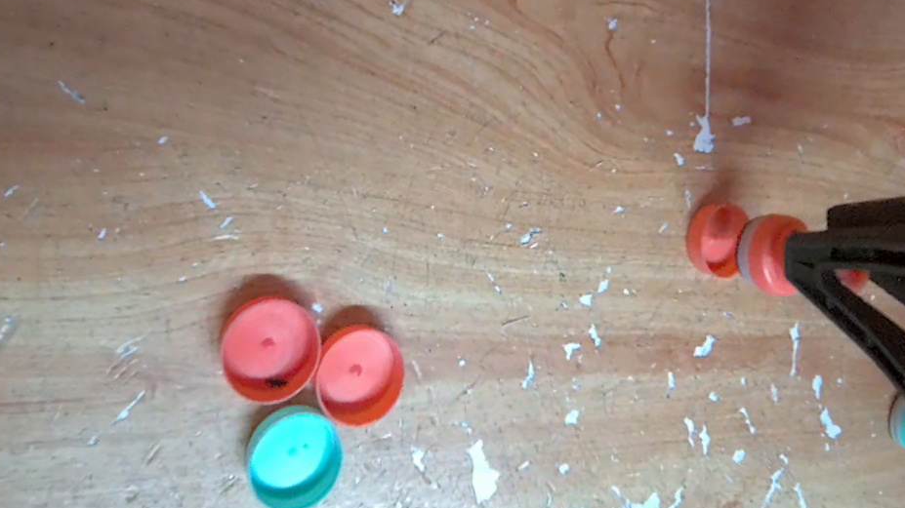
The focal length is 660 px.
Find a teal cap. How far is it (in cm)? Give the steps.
Pixel: (294, 456)
Opposite edges: (246, 460), (343, 460)
Apparent span = 343 - 246 = 97 px
Physical span ≈ 2.7 cm
Distance from the camera = focal length * physical span / apparent span = 660 * 2.7 / 97 = 18.4 cm
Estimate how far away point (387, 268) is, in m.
0.198
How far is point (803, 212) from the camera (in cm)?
27.9
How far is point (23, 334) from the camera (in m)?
0.158
